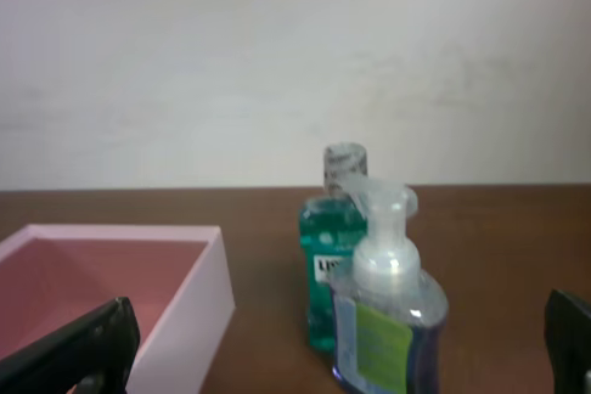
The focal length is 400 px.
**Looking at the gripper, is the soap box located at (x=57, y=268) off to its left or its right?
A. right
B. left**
B. left

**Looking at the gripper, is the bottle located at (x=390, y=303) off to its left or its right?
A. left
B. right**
B. right

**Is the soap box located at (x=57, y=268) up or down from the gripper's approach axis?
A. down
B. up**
A. down

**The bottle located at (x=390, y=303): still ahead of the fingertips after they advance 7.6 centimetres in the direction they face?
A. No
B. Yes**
B. Yes

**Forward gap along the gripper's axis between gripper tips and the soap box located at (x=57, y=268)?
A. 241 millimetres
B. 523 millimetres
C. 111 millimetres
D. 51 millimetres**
A. 241 millimetres

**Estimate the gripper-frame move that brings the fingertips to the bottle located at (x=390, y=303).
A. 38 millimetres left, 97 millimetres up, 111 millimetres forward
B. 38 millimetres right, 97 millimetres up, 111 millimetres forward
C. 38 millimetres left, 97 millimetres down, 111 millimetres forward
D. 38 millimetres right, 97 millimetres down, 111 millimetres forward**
D. 38 millimetres right, 97 millimetres down, 111 millimetres forward

